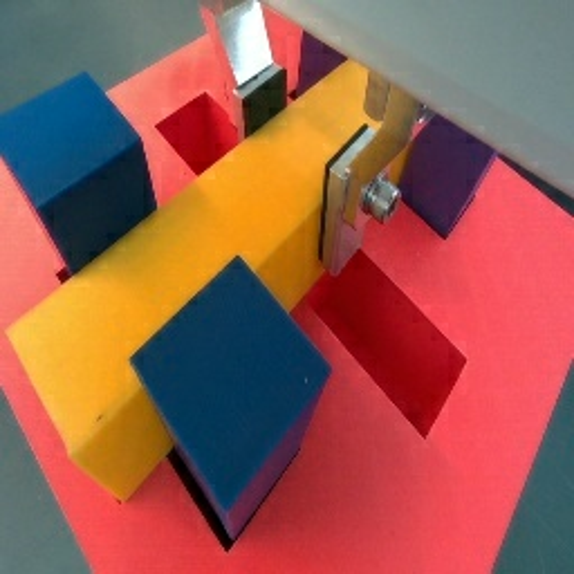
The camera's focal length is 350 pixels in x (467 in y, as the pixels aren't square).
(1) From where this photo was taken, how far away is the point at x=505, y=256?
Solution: 16.5 cm
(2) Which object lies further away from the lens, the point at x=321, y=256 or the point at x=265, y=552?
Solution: the point at x=321, y=256
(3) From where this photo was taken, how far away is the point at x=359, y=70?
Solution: 15.0 cm
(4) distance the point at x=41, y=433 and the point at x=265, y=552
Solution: 7.9 cm
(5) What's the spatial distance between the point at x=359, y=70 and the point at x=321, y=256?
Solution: 6.6 cm
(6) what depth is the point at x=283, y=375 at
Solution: 7.3 cm
